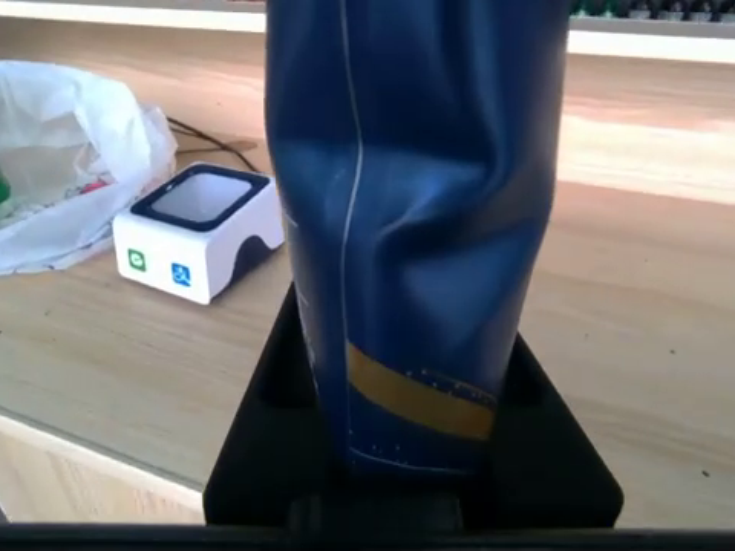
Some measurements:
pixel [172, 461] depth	29.4 cm.
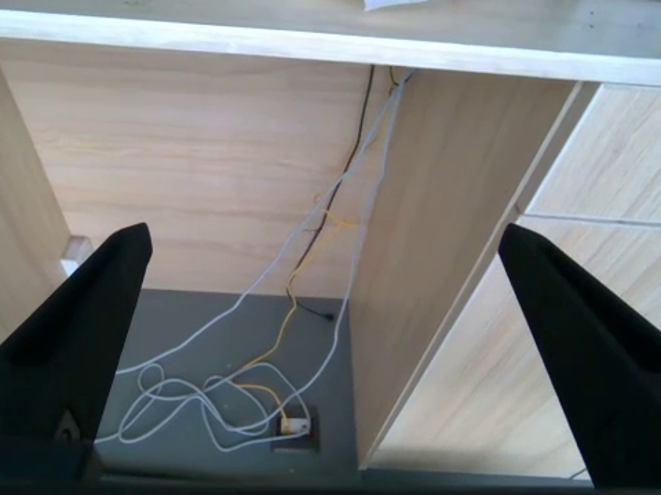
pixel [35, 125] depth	95.1 cm.
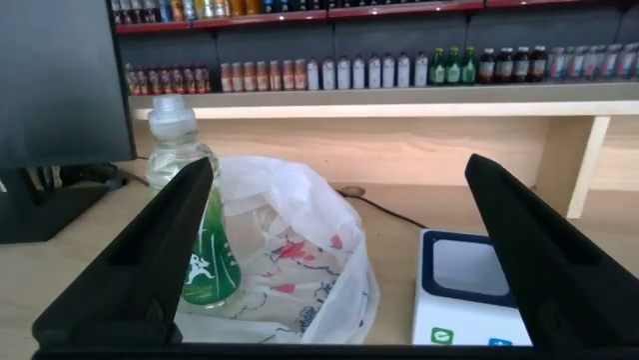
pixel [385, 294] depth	39.8 cm.
